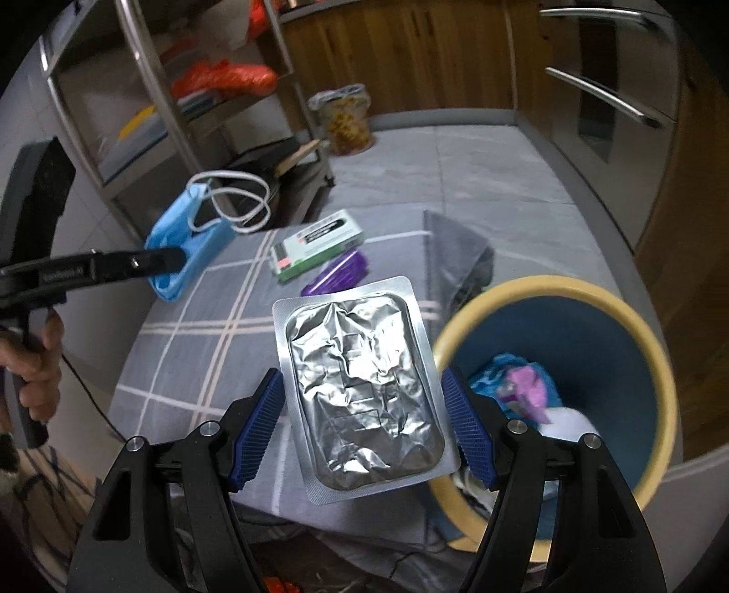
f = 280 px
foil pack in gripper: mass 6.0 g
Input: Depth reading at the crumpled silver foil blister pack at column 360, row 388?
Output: 113 mm
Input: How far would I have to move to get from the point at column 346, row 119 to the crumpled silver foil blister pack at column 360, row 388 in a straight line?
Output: 1201 mm
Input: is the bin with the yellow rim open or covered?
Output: open, no lid on
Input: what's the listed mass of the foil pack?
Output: 6.0 g
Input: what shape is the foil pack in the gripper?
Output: rectangular with rounded corners
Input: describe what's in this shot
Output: A gripper holds a foil-backed pack over a table with a checked cloth, next to an open bin in a kitchen, while a second gripper on the left holds a blue face mask.
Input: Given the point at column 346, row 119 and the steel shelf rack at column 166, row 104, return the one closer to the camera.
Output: the steel shelf rack
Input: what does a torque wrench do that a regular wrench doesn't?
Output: It lets you tighten a fastener to a set torque.
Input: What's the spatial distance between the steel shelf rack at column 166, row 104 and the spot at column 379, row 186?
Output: 743 mm
